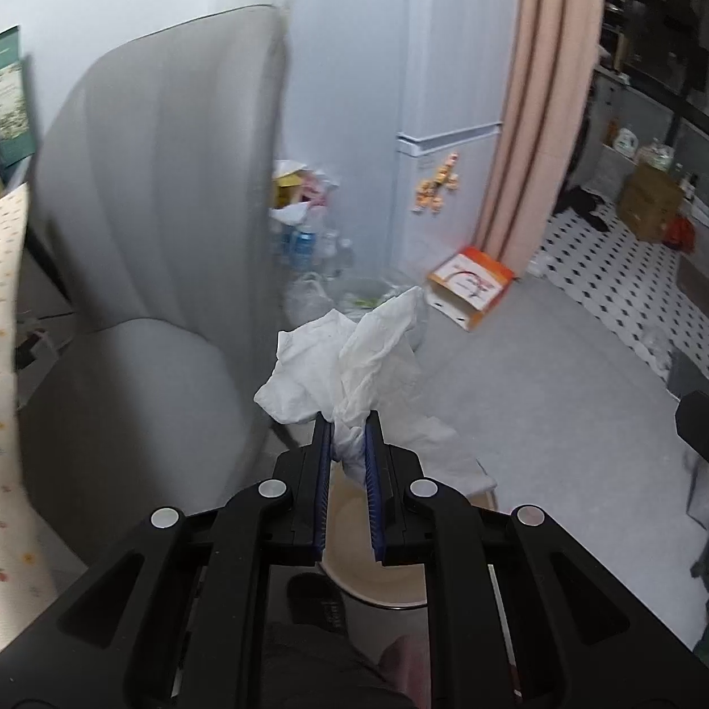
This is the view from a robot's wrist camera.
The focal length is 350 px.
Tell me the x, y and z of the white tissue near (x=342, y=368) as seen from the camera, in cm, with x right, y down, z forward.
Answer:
(0.0, 1.2, 12.5)
